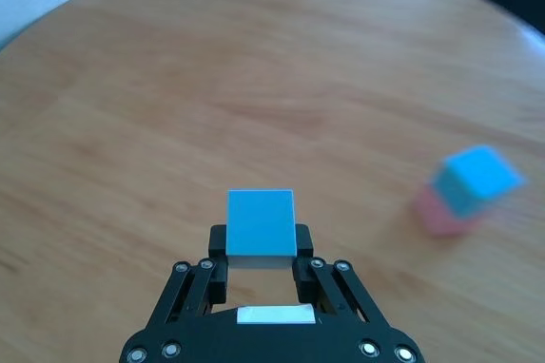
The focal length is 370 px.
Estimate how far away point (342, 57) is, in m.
0.372
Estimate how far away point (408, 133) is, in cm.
31.3
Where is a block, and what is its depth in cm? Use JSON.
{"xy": [261, 229], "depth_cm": 16.3}
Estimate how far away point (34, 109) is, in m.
0.353
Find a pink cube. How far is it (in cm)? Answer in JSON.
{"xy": [440, 220], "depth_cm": 25.1}
